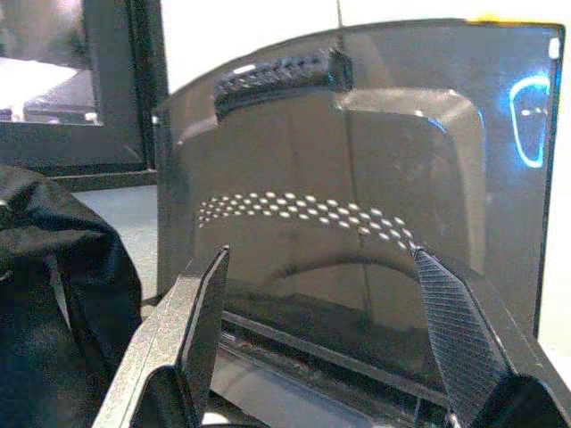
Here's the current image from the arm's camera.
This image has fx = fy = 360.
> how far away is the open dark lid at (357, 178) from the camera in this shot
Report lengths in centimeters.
Roughly 28.3 cm.
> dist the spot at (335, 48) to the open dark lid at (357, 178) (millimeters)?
Just about 102 mm.
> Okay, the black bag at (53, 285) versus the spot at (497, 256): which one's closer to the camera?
Should be the spot at (497, 256).
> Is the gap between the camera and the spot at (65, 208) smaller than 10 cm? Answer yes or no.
no
